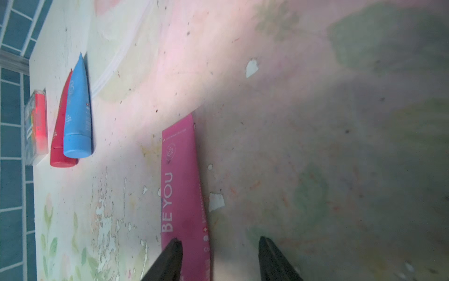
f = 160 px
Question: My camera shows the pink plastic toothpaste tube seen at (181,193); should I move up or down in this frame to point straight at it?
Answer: The gripper should go up.

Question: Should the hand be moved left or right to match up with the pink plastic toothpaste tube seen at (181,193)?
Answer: Pretty sure it's left.

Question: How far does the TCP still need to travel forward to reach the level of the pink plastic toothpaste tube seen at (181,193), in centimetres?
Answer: Looks like 2.5 centimetres.

